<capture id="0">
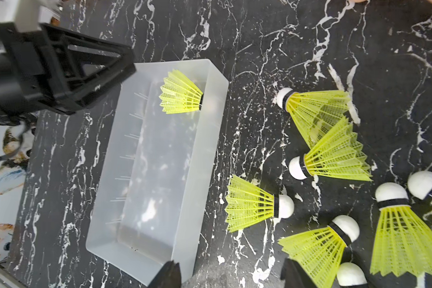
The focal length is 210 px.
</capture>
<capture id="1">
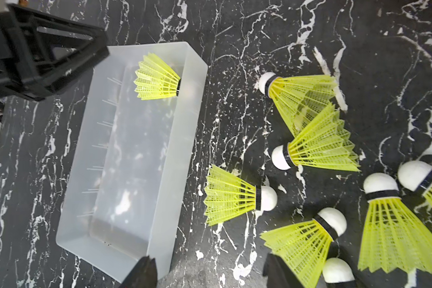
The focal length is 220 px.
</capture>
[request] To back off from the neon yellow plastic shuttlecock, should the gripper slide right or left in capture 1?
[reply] left
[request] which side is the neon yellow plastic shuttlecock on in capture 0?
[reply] right
